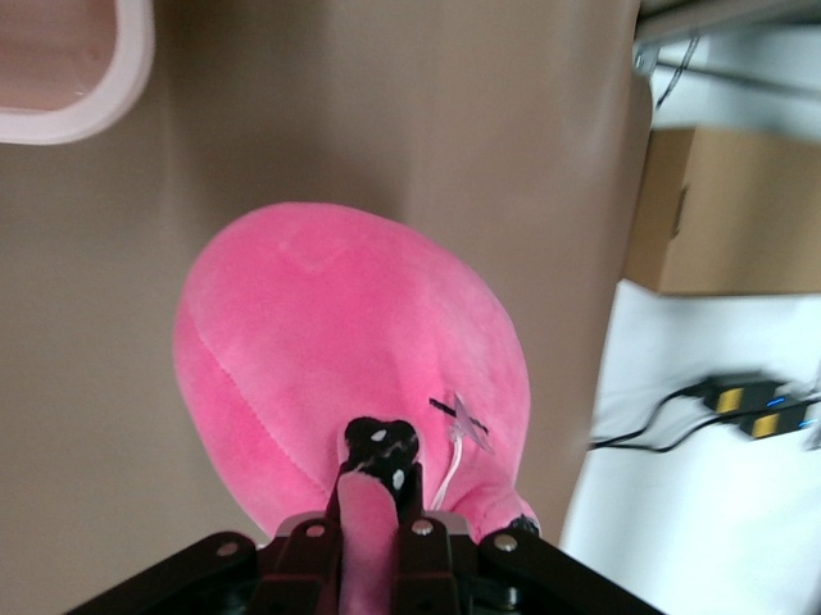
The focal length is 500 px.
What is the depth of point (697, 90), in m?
0.504
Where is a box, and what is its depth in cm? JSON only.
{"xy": [727, 212], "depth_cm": 50.1}
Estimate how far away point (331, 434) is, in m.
0.180
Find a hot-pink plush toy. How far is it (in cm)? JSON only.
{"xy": [323, 319], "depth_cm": 21.2}
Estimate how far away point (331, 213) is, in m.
0.265
